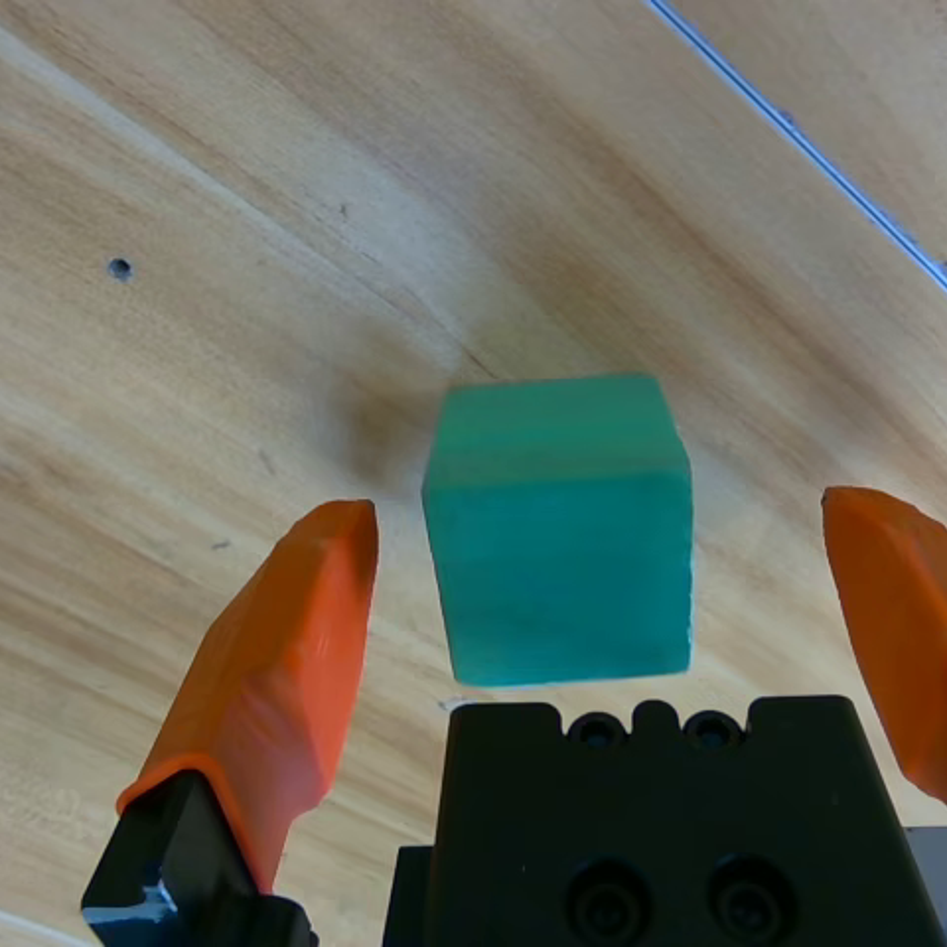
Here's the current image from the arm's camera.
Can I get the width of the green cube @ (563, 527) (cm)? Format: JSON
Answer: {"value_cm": 3.9}
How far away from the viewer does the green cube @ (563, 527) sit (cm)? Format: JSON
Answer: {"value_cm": 11.7}
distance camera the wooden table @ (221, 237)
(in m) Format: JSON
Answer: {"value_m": 0.135}
